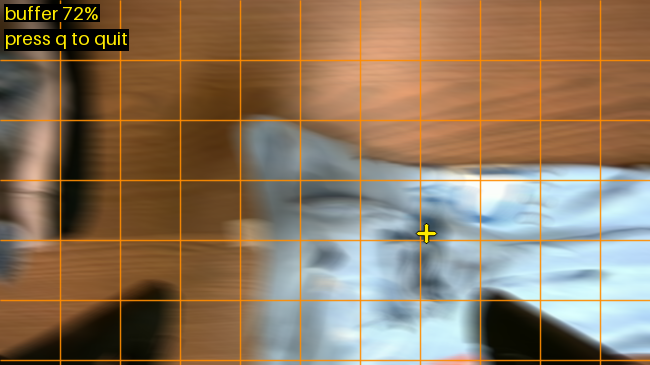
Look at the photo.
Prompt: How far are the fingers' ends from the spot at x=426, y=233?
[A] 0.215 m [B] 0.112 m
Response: [A] 0.215 m

